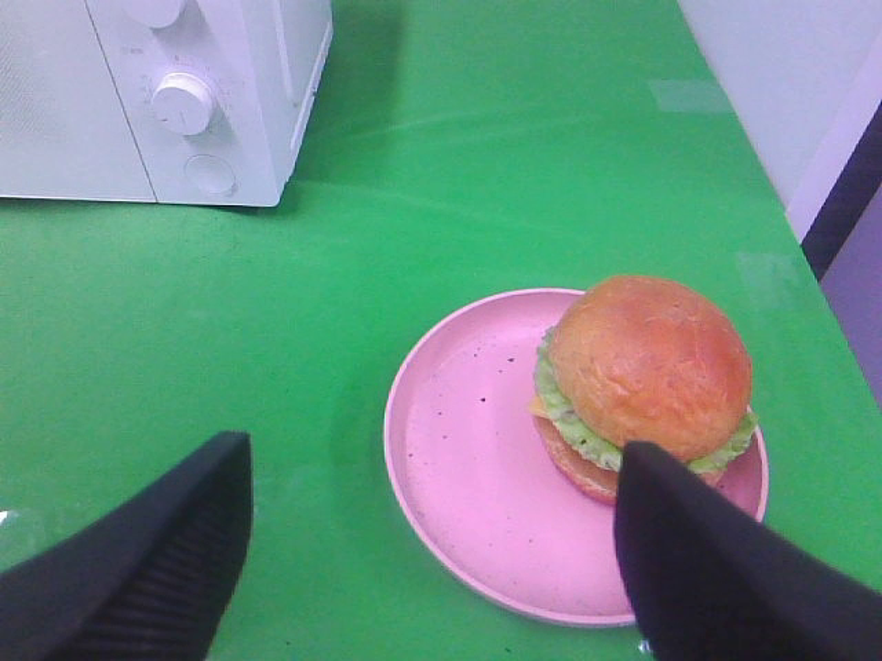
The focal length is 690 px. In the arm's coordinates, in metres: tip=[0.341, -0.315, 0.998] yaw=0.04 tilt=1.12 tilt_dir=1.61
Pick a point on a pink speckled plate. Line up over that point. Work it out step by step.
Pink speckled plate: at (462, 462)
Where the gripper would land: below the image
Offset right in the image ≈ 0.020 m
Offset up in the image ≈ 0.148 m
Image right, in the arm's axes = (cos(yaw), sin(yaw)) = (cos(0.04), sin(0.04)) = (0.999, 0.040)
Image up, in the arm's axes = (-sin(yaw), cos(yaw)) = (-0.040, 0.999)
Move = offset right × image right + offset up × image up = 0.020 × (0.999, 0.040) + 0.148 × (-0.040, 0.999) = (0.014, 0.149) m
Goal = tip + move = (0.341, -0.315) + (0.014, 0.149) = (0.355, -0.166) m
Distance to move = √(0.014² + 0.149²) = 0.150 m
Lined up before the move (within 0.02 m)? 0.150 ≥ 0.02, so no
